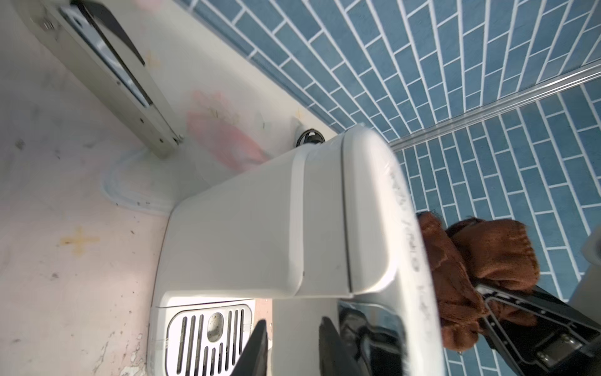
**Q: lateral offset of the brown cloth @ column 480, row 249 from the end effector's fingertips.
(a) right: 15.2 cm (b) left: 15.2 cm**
(a)

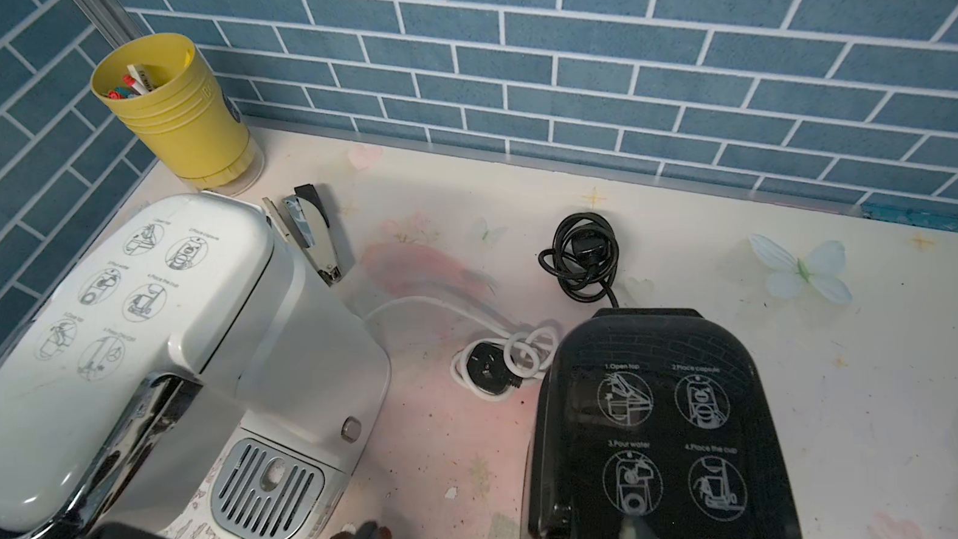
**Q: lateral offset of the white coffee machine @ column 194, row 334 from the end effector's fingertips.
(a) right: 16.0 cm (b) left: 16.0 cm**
(b)

